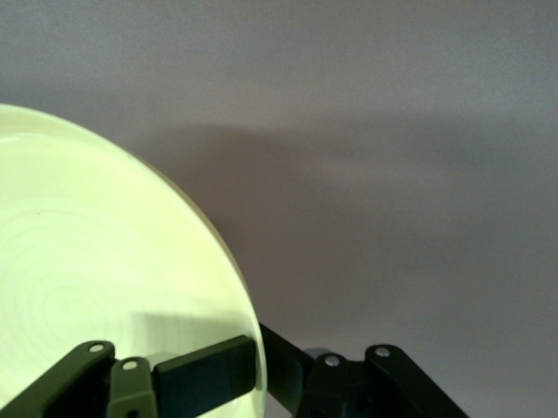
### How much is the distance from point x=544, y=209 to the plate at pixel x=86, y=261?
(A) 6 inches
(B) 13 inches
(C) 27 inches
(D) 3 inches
B

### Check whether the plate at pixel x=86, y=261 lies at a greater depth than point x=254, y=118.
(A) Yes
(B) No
B

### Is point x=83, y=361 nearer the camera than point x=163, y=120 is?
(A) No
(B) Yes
B

